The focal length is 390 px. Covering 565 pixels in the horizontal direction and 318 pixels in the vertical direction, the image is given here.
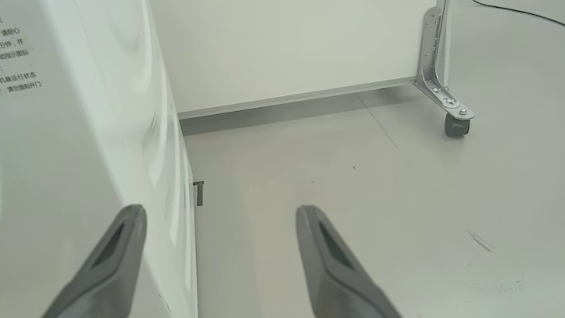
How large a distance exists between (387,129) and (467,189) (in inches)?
9.66

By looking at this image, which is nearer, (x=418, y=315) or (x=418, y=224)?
(x=418, y=315)

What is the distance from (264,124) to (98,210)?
0.743 m

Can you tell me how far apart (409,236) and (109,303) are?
627 millimetres

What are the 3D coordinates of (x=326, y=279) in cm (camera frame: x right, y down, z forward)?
(1.0, 2.7, 8.7)

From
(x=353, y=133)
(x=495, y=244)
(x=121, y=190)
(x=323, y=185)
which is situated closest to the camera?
(x=121, y=190)

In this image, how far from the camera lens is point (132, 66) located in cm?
39.0

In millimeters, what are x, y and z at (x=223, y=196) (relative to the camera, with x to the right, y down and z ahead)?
(-119, 74, 756)

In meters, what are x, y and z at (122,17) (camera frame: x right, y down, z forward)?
(-0.163, -0.145, 0.385)

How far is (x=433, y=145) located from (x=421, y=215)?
0.225 meters

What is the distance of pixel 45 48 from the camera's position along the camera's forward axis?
20.2 cm

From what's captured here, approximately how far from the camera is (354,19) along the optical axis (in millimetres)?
861

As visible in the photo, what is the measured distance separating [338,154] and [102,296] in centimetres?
80.4

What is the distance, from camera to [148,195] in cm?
34.3

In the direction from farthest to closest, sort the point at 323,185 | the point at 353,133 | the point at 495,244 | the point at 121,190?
1. the point at 353,133
2. the point at 323,185
3. the point at 495,244
4. the point at 121,190

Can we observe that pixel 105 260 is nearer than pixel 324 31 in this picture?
Yes

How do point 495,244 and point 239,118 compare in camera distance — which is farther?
point 239,118

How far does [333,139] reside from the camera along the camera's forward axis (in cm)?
90.9

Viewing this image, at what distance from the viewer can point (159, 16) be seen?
2.511 ft

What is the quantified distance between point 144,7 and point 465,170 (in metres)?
0.630

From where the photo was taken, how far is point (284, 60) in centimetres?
87.1

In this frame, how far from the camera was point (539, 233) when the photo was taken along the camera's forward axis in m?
0.641

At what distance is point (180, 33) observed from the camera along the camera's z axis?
791mm
